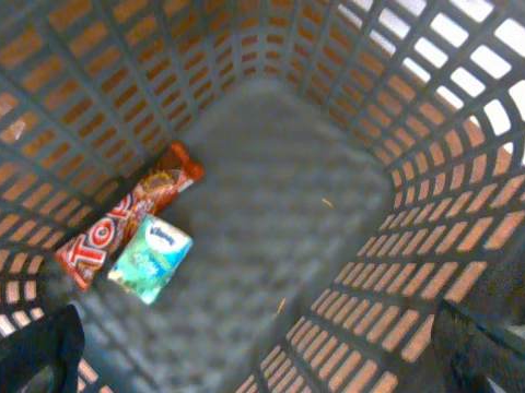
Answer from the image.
In the camera image, which side of the teal tissue pack, right or left, is the one nearer the gripper?
a) left
b) right
Answer:
b
If each half of the frame held a separate inventory, which half's inventory, left or right, would be missing the red snack bar?
a) left
b) right
Answer:
b
Would a small leftward shift of the gripper, as seen by the wrist camera, take it away from or toward the red snack bar?
a) toward
b) away from
Answer:
a
Gust hitting the teal tissue pack on its outward-facing side: would it move right or left in the photo?
a) left
b) right
Answer:
b
